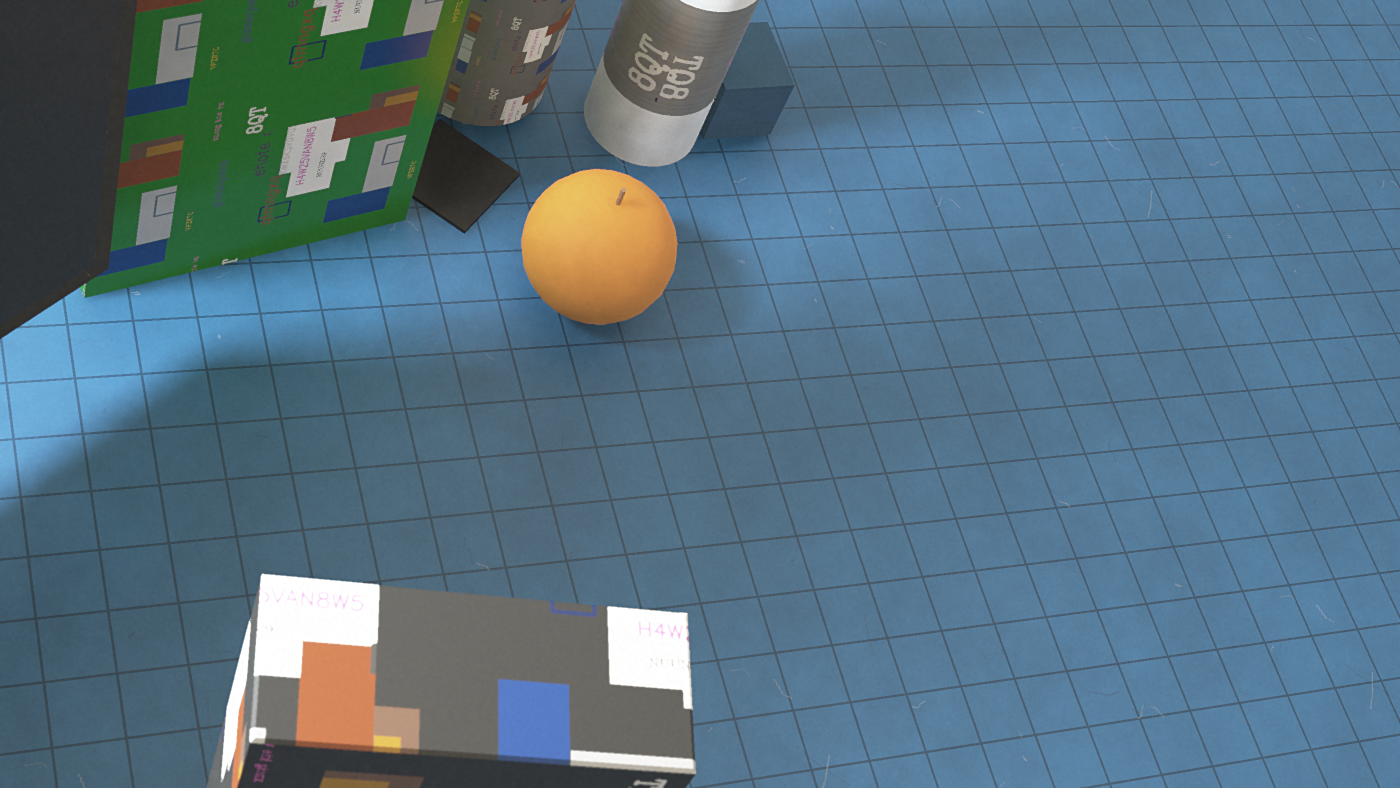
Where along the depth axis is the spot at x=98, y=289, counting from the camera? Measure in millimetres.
913
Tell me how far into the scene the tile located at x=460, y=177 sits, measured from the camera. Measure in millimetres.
1009
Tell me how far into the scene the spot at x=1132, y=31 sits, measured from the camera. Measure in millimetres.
1219
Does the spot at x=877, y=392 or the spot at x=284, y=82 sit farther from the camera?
spot at x=877, y=392
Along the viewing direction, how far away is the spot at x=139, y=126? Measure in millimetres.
831
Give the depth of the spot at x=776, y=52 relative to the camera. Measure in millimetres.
1066
